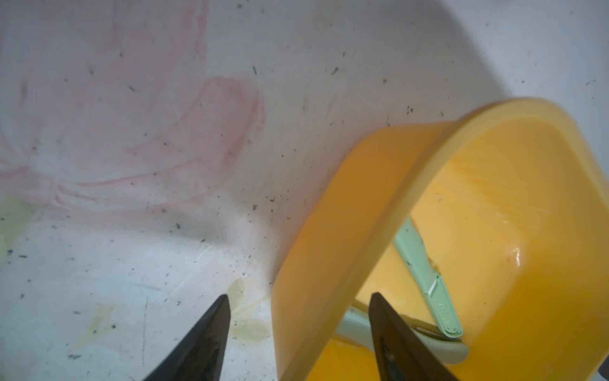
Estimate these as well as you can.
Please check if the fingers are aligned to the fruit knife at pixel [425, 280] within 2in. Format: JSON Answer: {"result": false}
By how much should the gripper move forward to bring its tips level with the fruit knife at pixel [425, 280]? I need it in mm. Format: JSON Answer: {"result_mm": 49}
